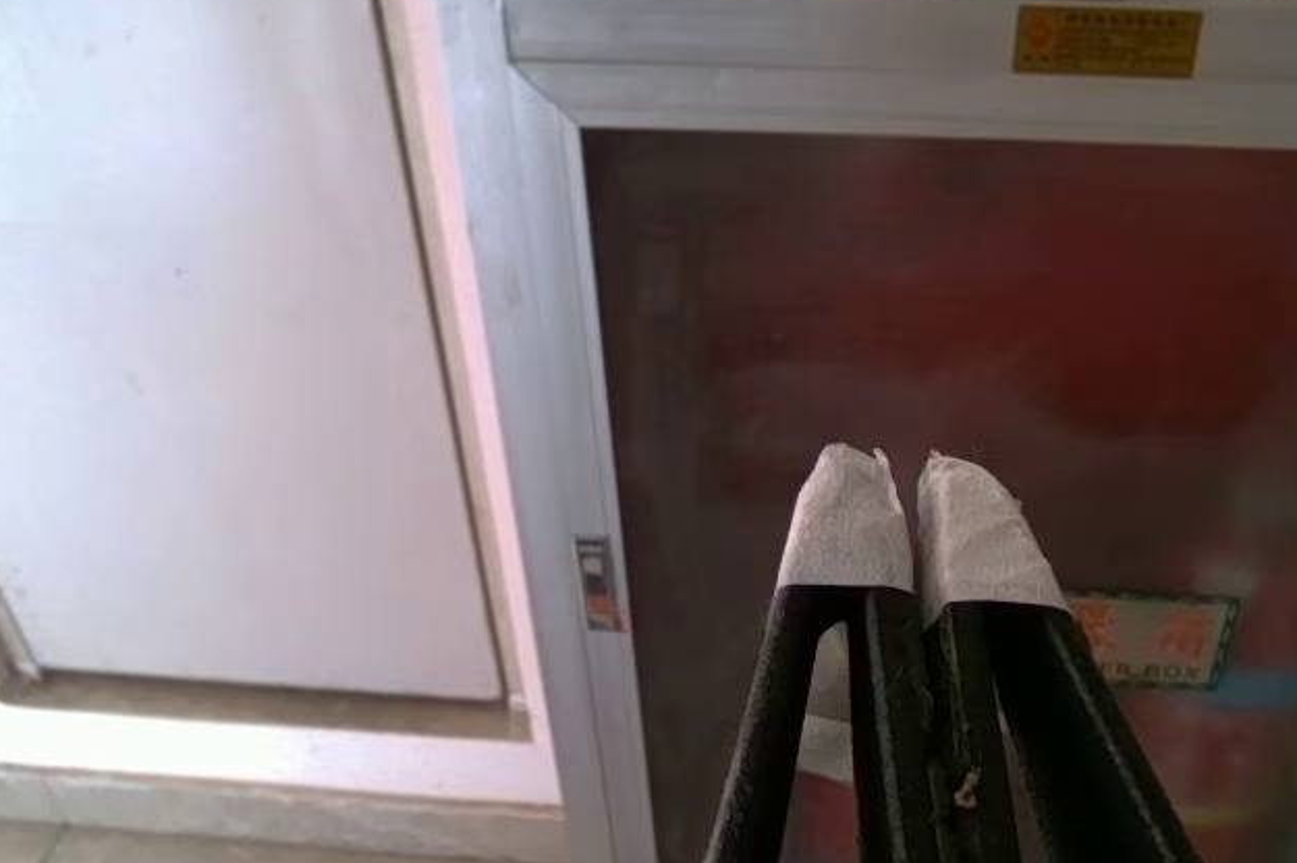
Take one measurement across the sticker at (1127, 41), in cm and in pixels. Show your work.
True span: about 9.3 cm
Endpoints: (1016, 38), (1198, 43)
Span in pixels = sqrt((1198 - 1016)^2 + (43 - 38)^2) = 182 px
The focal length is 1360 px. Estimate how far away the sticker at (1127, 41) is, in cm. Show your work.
Distance = focal length * true span / span in pixels = 1360 * 9.3 / 182 = 69.5 cm
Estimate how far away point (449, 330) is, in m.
1.10
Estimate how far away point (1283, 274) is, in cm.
77.0
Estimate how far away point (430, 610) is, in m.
1.31
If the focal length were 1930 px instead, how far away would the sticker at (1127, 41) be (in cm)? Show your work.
Distance = focal length * true span / span in pixels = 1930 * 9.3 / 182 = 98.6 cm
